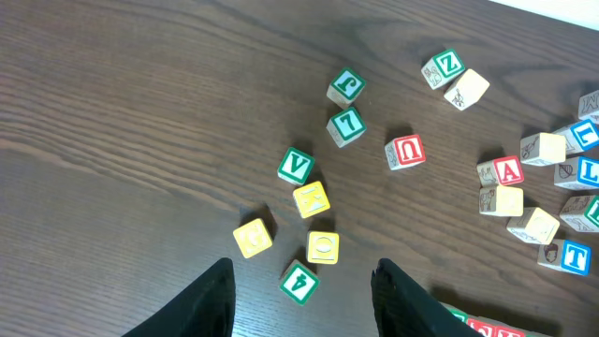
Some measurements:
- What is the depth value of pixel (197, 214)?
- 328 millimetres
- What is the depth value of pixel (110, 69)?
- 350 millimetres
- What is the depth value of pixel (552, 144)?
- 337 millimetres
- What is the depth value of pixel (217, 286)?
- 77 millimetres
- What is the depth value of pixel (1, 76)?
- 341 millimetres
